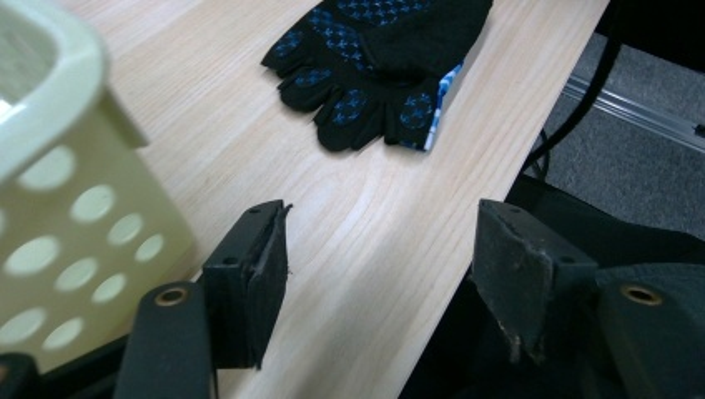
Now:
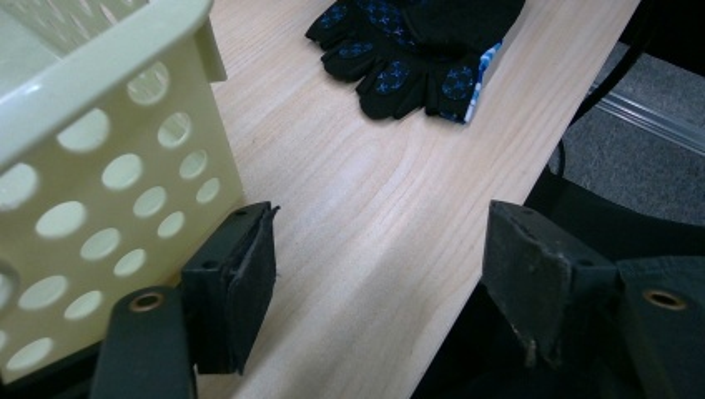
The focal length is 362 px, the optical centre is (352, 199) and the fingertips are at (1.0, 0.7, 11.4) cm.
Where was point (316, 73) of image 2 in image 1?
[273, 104]
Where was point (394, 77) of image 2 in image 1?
[351, 107]
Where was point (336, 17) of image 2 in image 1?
[292, 44]
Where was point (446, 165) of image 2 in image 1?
[406, 197]
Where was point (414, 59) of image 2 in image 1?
[372, 86]
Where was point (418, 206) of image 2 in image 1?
[377, 244]
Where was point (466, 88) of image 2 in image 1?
[424, 116]
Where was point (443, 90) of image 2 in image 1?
[401, 119]
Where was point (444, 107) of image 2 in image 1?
[403, 137]
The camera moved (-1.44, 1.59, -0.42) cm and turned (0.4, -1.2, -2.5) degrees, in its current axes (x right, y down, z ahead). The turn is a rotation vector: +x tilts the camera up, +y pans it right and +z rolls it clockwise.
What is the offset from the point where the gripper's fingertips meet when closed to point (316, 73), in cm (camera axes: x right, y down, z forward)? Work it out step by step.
Match in image 1: (273, 104)
Lens distortion: small
Without the rotation = (273, 104) rotated by (-0.4, 1.2, 2.5) degrees = (285, 104)
Disparity in x = 285 − 316 = -31 px
Pixels from centre = 285 − 352 = -67 px
Depth = (focal length × move right − pixels from centre × move ahead) ÷ disparity = (362 × (-1.44) − (-67) × (-0.42)) ÷ (-31) = (-521.28 − 28.14) ÷ (-31) = -549.42 ÷ (-31) = 17.7 cm
Right of the camera = (x − centre x) × depth ÷ focal length = (316 − 352) × 17.7 ÷ 362 = -1.8 cm
Down from the camera = (y − centre y) × depth ÷ focal length = (73 − 199) × 17.7 ÷ 362 = -6.2 cm
From the fingertips = (right, down, depth) − fingertips = (-1.8, -6.2, 17.7) − (1.0, 0.7, 11.4) = (-2.8, -6.9, 6.3) cm
Would the fingertips close on that exact spot? no
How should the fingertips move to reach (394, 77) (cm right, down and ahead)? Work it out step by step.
Match in image 1: (351, 107)
Lens distortion: small
Without the rotation = (351, 107) rotated by (-0.4, 1.2, 2.5) degrees = (363, 110)
Disparity in y = 110 − 77 = 33 px
Pixels from centre = 110 − 199 = -89 px
Depth = (focal length × move down − pixels from centre × move ahead) ÷ disparity = (362 × 1.59 − (-89) × (-0.42)) ÷ 33 = (575.58 − 37.38) ÷ 33 = 538.2 ÷ 33 = 16.3 cm
Right of the camera = (x − centre x) × depth ÷ focal length = (394 − 352) × 16.3 ÷ 362 = 1.9 cm
Down from the camera = (y − centre y) × depth ÷ focal length = (77 − 199) × 16.3 ÷ 362 = -5.5 cm
From the fingertips = (right, down, depth) − fingertips = (1.9, -5.5, 16.3) − (1.0, 0.7, 11.4) = (0.9, -6.2, 4.9) cm
Would the fingertips close on that exact spot? no
